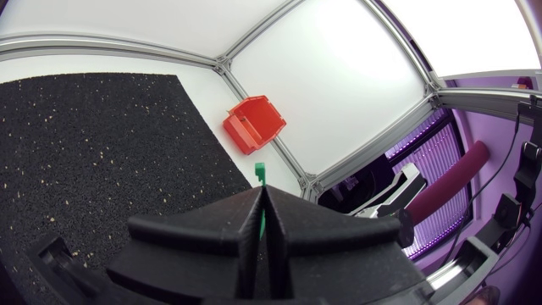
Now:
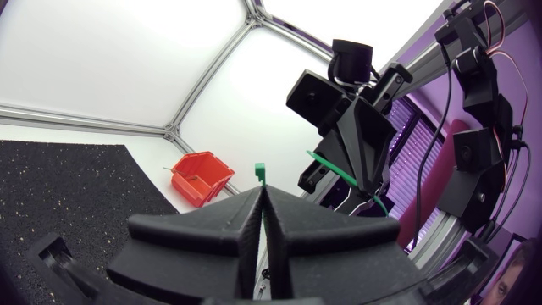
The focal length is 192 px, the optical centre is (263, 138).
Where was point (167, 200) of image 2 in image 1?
[220, 145]
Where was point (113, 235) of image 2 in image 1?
[168, 191]
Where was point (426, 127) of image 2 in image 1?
[452, 132]
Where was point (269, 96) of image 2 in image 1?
[336, 55]
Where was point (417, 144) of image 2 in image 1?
[439, 144]
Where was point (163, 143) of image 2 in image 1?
[212, 76]
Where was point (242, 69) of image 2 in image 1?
[314, 19]
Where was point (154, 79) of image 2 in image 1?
[220, 8]
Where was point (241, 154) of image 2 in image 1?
[293, 105]
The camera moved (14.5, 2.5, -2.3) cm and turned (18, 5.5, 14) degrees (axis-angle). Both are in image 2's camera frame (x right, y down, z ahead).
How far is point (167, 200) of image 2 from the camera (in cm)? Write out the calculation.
Match in image 1: (220, 145)
Lens distortion: too large to triangulate
Estimated depth ~ 49.2 cm
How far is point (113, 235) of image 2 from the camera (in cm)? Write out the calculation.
Match in image 1: (168, 191)
Lens distortion: too large to triangulate
Estimated depth ~ 25.6 cm
